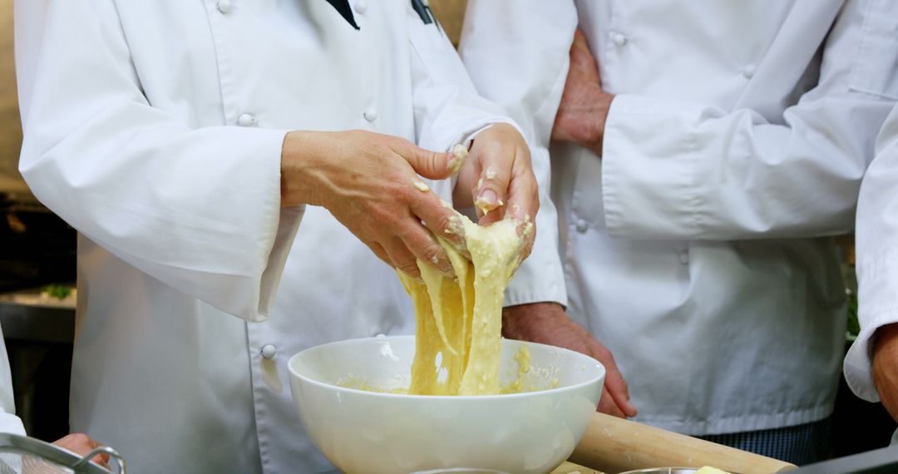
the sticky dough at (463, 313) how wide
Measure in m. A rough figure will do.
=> 0.1 m
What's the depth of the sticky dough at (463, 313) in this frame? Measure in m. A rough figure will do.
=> 1.4 m
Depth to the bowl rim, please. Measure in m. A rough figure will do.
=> 1.2 m
